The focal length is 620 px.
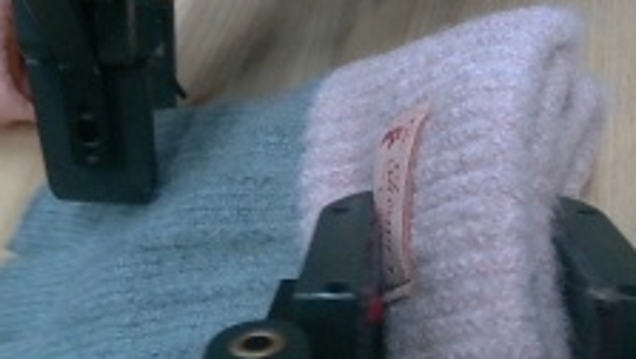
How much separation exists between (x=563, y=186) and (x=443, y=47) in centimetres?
3.3

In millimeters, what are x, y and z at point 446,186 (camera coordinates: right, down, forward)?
(19, 1, 92)

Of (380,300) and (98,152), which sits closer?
(380,300)

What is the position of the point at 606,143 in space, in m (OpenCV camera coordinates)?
(0.060, -0.008, 0.123)

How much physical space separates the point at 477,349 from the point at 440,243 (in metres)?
0.017

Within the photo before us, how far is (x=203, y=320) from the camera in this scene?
12.8 cm

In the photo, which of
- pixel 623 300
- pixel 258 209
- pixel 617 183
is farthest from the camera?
pixel 258 209

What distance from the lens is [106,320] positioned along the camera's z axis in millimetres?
141

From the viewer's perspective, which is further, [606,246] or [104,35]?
[104,35]

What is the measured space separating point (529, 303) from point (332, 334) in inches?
1.03

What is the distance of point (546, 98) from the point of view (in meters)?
0.096

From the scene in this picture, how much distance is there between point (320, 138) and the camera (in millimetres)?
129

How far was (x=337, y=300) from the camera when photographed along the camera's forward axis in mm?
73

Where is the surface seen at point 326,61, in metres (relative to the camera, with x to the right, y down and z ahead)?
(0.003, -0.034, 0.182)

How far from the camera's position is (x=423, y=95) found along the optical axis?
0.346ft

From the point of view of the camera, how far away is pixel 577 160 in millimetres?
114

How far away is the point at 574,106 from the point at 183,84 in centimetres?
13.8

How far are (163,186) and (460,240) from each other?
0.100 m

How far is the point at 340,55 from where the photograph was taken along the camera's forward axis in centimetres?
18.1

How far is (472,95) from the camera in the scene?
97mm

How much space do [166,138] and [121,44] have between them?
0.049 metres

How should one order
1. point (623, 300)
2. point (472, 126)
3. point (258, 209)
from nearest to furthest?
point (623, 300) → point (472, 126) → point (258, 209)

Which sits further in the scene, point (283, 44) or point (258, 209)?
point (283, 44)
